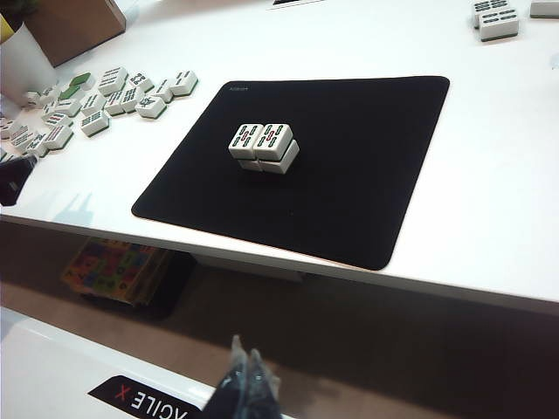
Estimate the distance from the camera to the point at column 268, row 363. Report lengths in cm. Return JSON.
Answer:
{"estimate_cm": 110}
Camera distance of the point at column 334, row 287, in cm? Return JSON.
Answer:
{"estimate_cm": 118}
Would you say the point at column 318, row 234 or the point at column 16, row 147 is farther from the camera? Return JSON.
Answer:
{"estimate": "point at column 16, row 147"}
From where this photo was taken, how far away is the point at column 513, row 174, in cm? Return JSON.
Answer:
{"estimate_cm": 39}
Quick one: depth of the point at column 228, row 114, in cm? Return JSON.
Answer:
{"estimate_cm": 62}
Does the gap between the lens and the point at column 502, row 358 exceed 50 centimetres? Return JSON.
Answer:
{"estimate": true}
